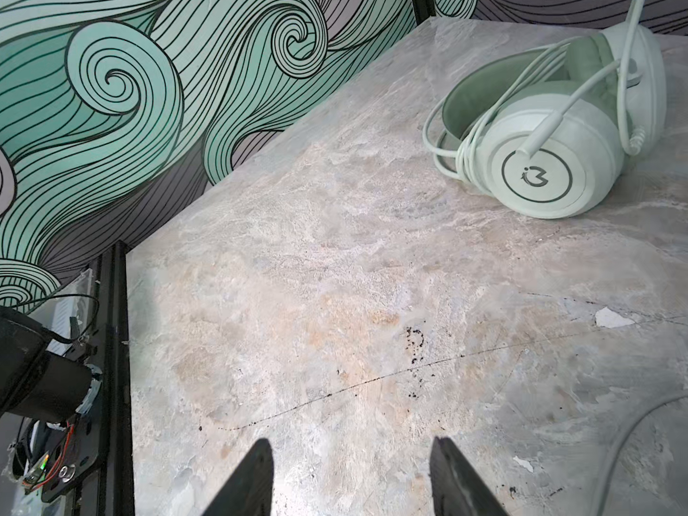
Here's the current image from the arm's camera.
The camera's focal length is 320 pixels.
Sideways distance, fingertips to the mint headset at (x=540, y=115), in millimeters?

134 millimeters to the right

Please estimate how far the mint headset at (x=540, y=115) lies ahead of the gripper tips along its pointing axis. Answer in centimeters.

18 centimeters

